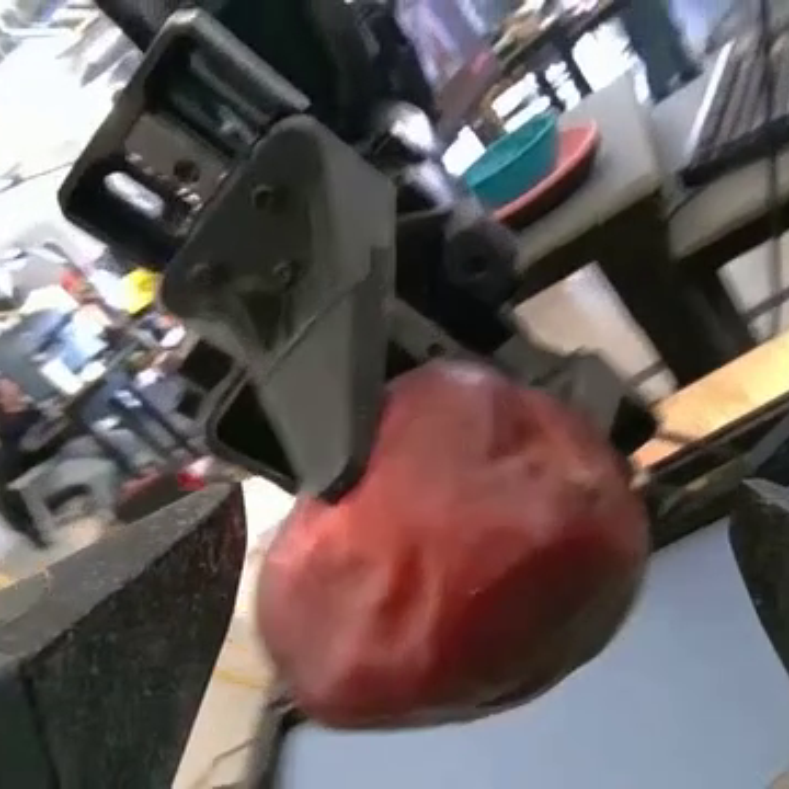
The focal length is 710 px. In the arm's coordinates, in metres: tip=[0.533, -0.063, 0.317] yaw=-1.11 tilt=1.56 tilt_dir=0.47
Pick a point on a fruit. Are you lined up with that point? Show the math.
Fruit: at (456, 538)
Going straight down, the gripper lands at: (509, 544)
Offset right in the picture ≈ -0.006 m
Offset up in the picture ≈ 0.001 m
Picture right, in the arm's axes = (cos(yaw), sin(yaw)) = (cos(-1.11), sin(-1.11)) = (0.445, -0.896)
Picture up, in the arm's axes = (-sin(yaw), cos(yaw)) = (0.896, 0.445)
Move = offset right × picture right + offset up × picture up = -0.006 × (0.445, -0.896) + 0.001 × (0.896, 0.445) = (-0.002, 0.006) m
New position = tip + move = (0.533, -0.063) + (-0.002, 0.006) = (0.531, -0.057) m
Length of the move = √((-0.002)² + 0.006²) = 0.006 m
Lined up (within 0.02 m)? 0.006 < 0.02, so yes
